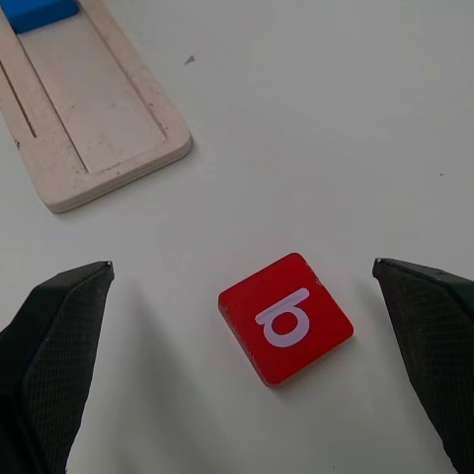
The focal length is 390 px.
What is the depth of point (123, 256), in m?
0.134
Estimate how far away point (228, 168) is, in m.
0.149
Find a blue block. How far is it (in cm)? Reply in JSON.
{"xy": [28, 15], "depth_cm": 17.0}
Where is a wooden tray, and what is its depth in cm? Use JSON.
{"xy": [94, 123], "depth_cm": 15.4}
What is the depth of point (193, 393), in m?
0.114
